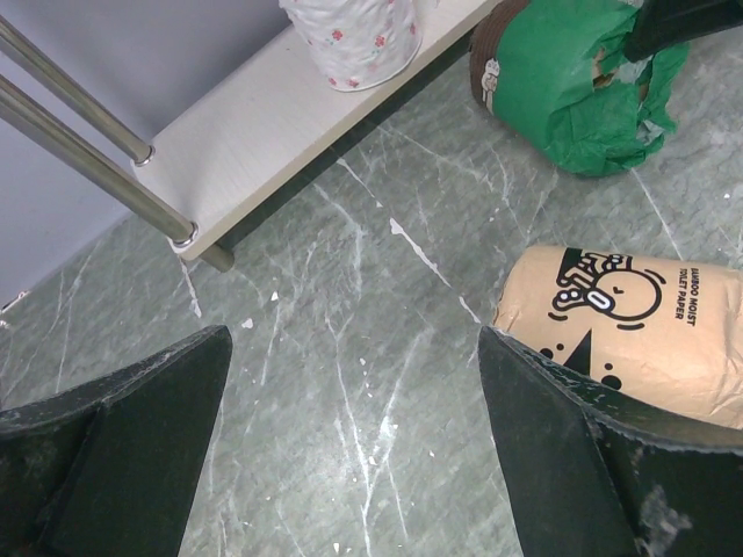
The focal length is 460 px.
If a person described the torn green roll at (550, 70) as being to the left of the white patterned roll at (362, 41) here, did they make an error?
Yes
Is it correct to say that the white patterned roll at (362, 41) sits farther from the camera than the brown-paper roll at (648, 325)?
Yes
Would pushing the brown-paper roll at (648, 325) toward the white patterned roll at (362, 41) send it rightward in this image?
No
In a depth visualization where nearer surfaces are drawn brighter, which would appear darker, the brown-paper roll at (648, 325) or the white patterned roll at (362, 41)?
The white patterned roll
